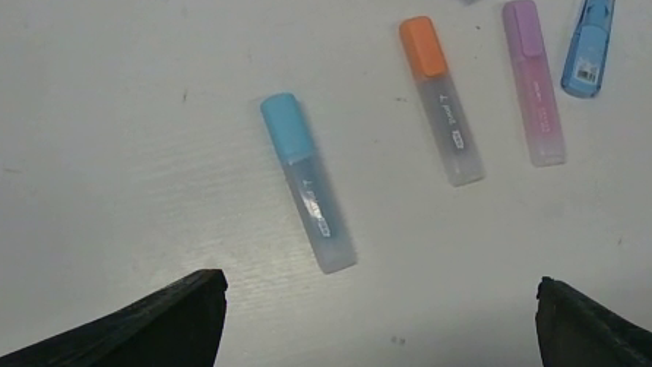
the orange marker at pixel (x=456, y=148) width estimate: 0.023 meters
approx. length of the blue marker at pixel (x=285, y=122): 0.117 meters
the orange marker at pixel (x=456, y=148) major axis length: 0.114 meters
